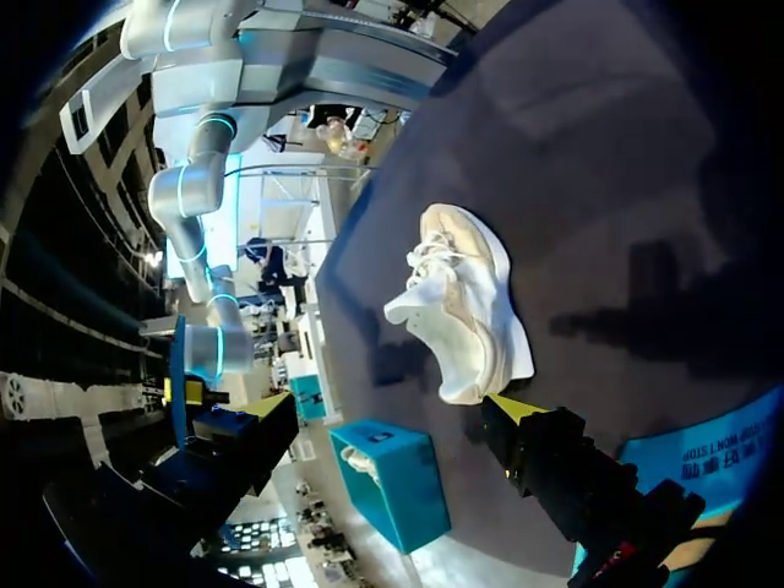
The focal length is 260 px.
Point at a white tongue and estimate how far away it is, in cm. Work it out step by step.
Pixel: (425, 293)
Edge pixels: (386, 318), (445, 282)
Size in the image = sqrt((445 - 386)^2 + (318 - 282)^2) = 69 px
True size ≈ 7.9 cm
Distance = focal length * true size / size in the image = 260 * 7.9 / 69 = 29.8 cm
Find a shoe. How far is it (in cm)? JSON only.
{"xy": [453, 306], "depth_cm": 27.7}
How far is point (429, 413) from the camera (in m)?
0.503
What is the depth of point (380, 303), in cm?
64.5
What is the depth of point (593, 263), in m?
0.215
